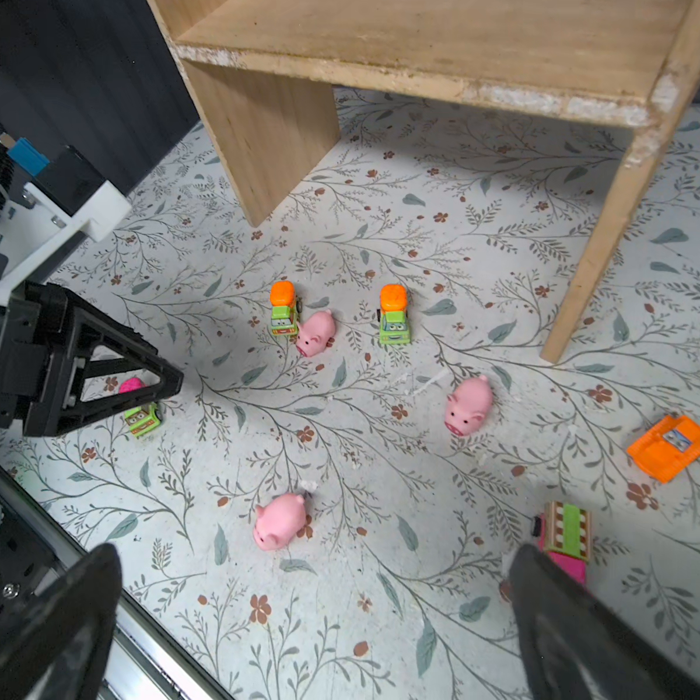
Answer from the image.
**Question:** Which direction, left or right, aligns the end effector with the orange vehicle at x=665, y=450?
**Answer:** right

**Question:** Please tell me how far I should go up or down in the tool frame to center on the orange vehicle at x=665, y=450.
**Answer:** 9.8 cm down

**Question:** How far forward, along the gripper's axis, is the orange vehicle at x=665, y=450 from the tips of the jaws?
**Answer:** 14.6 cm

